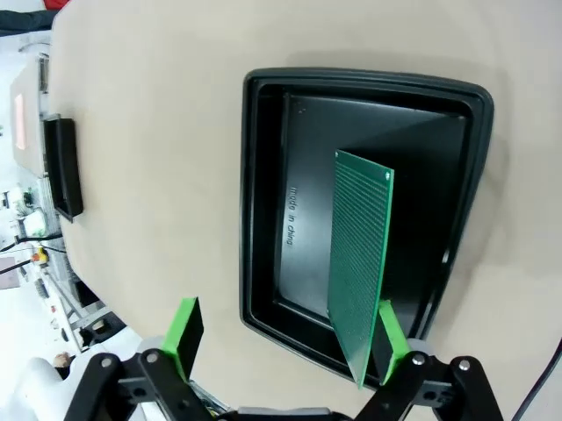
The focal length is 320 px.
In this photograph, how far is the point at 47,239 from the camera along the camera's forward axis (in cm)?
129.4

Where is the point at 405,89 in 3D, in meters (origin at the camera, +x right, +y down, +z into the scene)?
(0.059, -0.061, 0.132)

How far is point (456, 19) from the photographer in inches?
4.96

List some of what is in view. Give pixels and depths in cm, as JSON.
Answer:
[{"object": "tray", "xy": [264, 202], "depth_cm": 21.2}]

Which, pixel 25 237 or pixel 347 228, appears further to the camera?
pixel 25 237

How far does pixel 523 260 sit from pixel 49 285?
206.4 cm

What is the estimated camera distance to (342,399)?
0.249 m

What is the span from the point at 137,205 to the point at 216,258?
0.140 m

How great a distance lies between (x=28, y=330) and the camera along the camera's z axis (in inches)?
85.26

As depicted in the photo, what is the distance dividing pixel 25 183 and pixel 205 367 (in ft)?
6.406

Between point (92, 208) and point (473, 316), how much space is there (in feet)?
1.707

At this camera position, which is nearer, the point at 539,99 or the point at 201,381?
the point at 539,99

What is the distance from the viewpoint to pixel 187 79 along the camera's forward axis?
25.0 cm

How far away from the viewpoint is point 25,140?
52.22 inches

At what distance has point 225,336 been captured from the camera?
32.0cm

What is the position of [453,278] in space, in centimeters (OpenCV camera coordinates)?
(10.5, 3.6, 16.9)

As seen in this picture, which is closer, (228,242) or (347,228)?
(347,228)

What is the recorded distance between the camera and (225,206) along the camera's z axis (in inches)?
10.39
